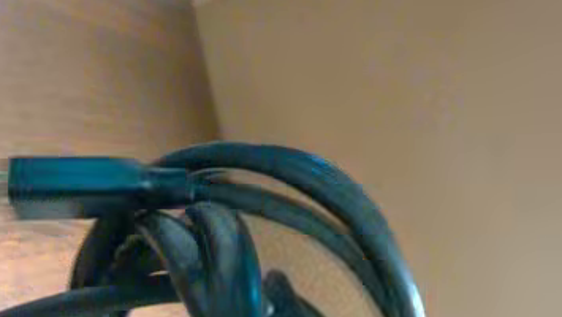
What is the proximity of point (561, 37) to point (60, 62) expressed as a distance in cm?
71.6

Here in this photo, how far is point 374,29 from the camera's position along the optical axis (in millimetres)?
874

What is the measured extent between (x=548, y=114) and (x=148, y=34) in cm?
62.7

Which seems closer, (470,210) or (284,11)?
(470,210)

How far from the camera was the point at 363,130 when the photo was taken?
0.87 meters

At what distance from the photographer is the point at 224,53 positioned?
0.97 metres

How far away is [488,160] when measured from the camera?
0.81 m

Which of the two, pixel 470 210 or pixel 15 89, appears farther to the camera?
pixel 470 210

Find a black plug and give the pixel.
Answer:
[72,181]

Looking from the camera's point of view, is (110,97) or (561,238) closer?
(110,97)

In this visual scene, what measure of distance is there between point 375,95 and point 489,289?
34.5 cm

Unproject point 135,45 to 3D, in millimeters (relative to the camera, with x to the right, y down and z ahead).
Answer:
(-220, -170, 755)

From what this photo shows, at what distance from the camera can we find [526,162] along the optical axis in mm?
790

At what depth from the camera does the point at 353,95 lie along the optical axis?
88.3cm

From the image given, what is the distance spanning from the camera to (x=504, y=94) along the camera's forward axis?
2.636 ft

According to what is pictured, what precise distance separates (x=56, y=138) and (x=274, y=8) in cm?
51.0

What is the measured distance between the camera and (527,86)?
793mm

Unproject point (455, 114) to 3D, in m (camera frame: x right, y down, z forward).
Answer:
(0.277, -0.071, 0.827)
